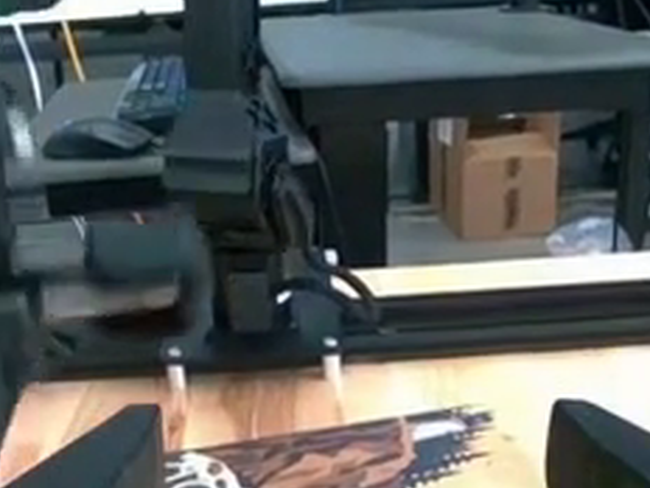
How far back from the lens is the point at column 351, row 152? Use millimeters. About 992 millimetres from the camera.
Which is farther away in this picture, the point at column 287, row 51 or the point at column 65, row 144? That would be the point at column 287, row 51.
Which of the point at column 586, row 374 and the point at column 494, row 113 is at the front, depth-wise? Pretty sure it's the point at column 586, row 374.
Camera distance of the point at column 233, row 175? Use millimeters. Close to 557 millimetres.
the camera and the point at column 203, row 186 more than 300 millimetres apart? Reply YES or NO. YES
